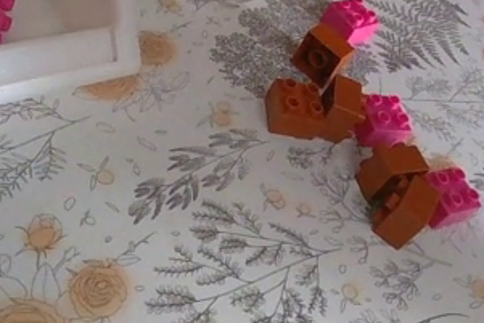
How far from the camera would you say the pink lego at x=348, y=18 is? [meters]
0.481
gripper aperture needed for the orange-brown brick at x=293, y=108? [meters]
0.036
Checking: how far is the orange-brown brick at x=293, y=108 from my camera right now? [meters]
0.389
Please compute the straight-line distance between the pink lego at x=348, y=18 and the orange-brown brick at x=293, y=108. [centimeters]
12.7
